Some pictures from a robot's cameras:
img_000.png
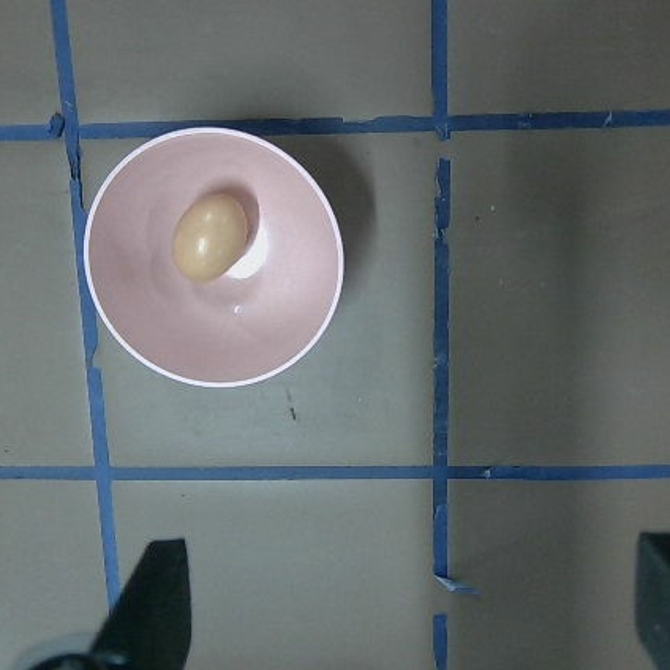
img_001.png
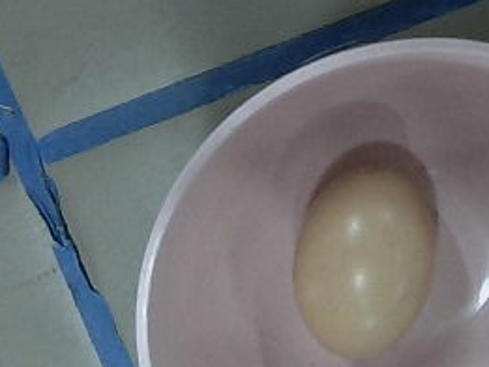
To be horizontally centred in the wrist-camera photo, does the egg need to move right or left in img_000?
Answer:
right
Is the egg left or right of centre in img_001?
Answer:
right
